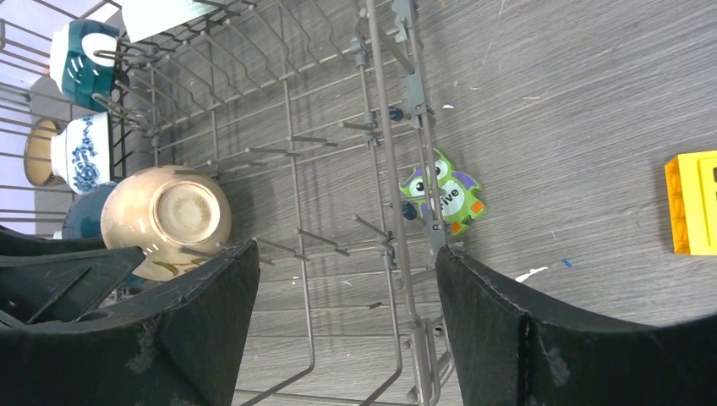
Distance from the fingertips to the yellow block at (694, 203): 22.6 centimetres.
